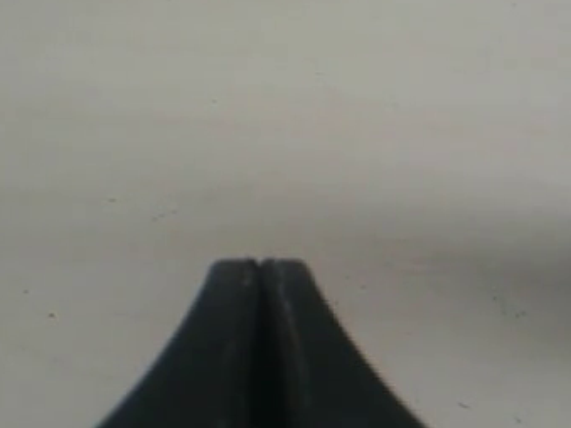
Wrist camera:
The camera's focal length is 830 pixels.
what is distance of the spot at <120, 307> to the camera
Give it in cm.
34.1

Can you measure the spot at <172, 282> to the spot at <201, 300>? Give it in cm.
25.4

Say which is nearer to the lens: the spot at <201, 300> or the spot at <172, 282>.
spot at <201, 300>

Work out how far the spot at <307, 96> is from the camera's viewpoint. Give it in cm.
46.4

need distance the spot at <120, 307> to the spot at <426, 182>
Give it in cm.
16.7

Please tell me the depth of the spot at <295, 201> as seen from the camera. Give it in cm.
39.9

